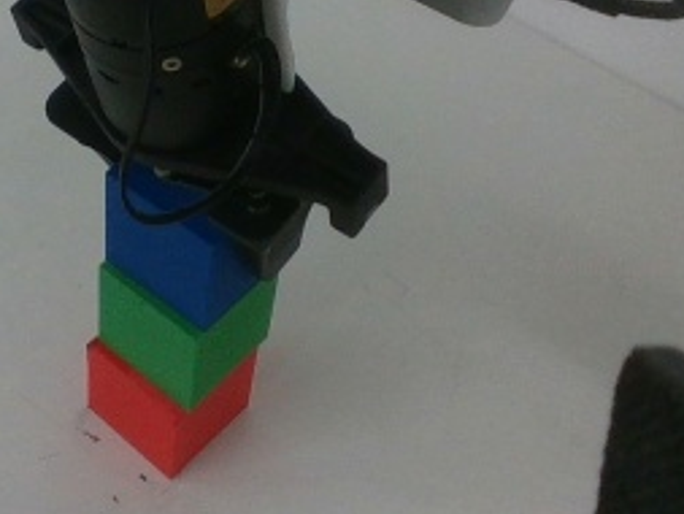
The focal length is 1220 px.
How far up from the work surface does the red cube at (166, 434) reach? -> 0.049 m
